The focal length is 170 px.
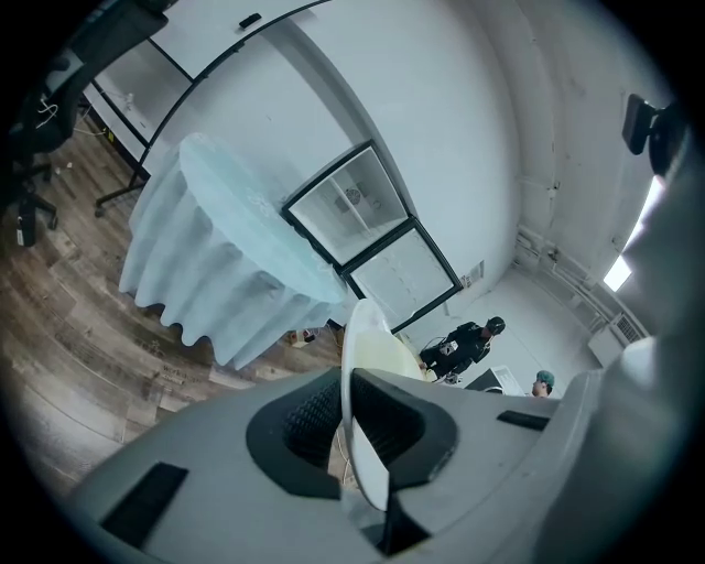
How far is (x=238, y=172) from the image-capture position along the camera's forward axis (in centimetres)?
47.0

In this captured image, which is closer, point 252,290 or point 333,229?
point 252,290

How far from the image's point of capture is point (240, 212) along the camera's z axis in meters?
0.36

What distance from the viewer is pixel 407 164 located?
1019 mm

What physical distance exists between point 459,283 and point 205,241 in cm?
89.0

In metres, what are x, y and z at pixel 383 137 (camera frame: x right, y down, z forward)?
(0.205, -0.955, 0.877)

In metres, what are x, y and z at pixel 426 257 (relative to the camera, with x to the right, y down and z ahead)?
(0.336, -0.114, 0.712)

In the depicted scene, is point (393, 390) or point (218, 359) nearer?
point (393, 390)

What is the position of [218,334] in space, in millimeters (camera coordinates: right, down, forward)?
(-407, 159, 413)

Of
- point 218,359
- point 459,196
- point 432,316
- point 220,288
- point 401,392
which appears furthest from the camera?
point 432,316

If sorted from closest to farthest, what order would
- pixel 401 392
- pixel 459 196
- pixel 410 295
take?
pixel 401 392, pixel 410 295, pixel 459 196

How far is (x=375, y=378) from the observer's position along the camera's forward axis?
3.34 inches

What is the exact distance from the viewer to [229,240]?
0.912 ft

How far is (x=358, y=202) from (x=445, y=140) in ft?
3.10

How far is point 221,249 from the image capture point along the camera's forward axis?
0.28 meters

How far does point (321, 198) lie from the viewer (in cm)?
78.4

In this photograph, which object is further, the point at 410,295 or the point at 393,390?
the point at 410,295

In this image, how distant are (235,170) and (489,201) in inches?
83.91

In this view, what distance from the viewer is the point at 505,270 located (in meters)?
2.23

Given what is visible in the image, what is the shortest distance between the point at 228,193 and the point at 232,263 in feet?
0.74

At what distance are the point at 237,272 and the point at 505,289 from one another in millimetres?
3397

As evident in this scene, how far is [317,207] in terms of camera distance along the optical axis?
0.81m

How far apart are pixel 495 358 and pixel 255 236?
9.513 ft
